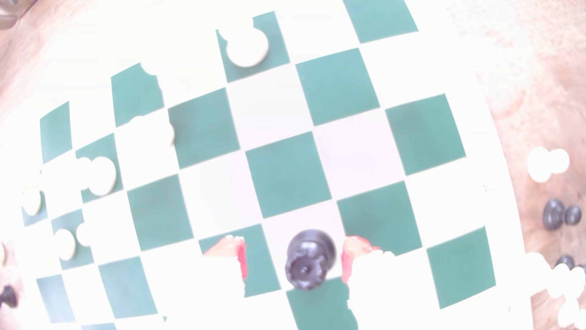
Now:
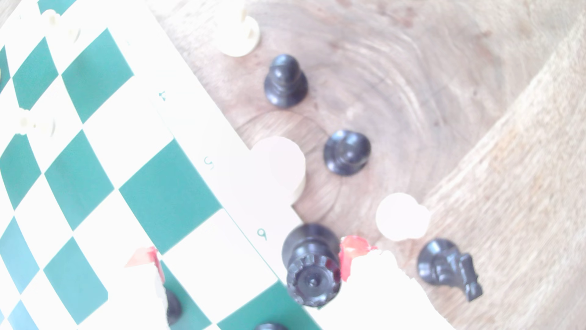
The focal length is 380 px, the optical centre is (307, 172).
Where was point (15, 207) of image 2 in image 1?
[266, 216]
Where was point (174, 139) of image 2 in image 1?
[484, 226]
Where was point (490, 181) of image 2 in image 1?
out of view
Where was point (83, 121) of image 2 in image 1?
[408, 173]
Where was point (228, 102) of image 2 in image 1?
[523, 213]
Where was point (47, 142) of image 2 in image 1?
[352, 171]
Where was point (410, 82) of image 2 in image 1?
out of view
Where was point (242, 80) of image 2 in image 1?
[534, 200]
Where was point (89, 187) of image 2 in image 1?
[396, 237]
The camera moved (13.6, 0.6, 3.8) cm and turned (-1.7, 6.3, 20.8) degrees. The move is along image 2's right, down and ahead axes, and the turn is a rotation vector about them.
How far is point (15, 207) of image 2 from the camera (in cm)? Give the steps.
In image 1: (266, 216)
Lens distortion: too large to triangulate
Estimated depth: about 14.8 cm
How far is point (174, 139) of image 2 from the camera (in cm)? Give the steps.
In image 1: (484, 226)
Lens distortion: too large to triangulate
Estimated depth: about 15.4 cm
